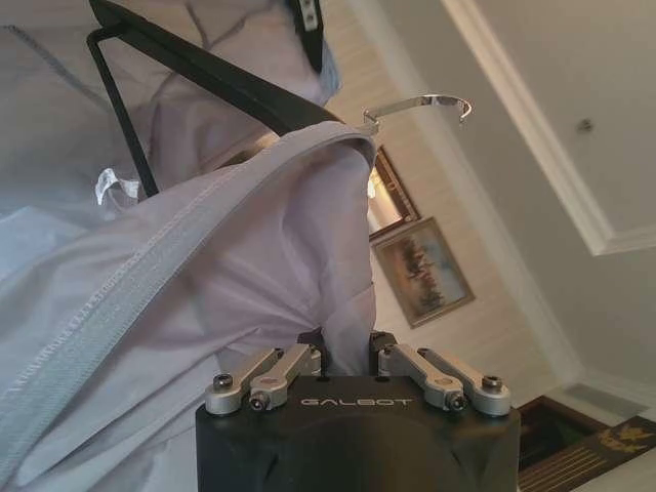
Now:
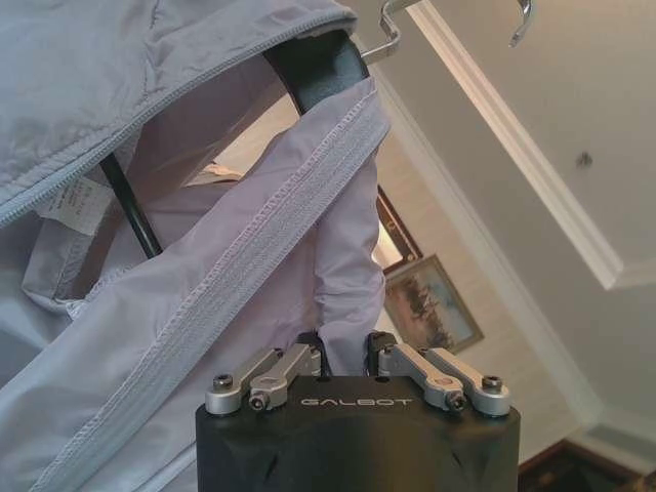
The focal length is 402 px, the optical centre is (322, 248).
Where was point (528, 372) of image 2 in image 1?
[515, 333]
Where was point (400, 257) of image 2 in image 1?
[398, 218]
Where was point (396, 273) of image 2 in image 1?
[393, 233]
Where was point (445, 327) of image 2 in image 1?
[438, 287]
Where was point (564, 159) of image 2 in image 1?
[565, 125]
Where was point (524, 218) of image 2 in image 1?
[522, 184]
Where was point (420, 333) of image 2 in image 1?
[414, 292]
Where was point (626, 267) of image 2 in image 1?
[616, 234]
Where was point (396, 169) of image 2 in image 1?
[399, 130]
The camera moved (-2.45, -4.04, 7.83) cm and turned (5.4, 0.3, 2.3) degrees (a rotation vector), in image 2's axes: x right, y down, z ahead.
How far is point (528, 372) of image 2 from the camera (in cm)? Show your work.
In image 1: (515, 333)
Lens distortion: small
Without the rotation = (515, 333) rotated by (-5.4, -0.3, -2.3) degrees = (521, 365)
Disparity in x = 521 - 528 = -7 px, too small to triangulate
Depth by eye ~ 332.3 cm
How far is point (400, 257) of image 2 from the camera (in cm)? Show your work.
In image 1: (398, 218)
Lens distortion: small
Without the rotation = (398, 218) rotated by (-5.4, -0.3, -2.3) degrees = (395, 253)
Disparity in x = 395 - 400 = -5 px, too small to triangulate
Depth by eye ~ 354.3 cm
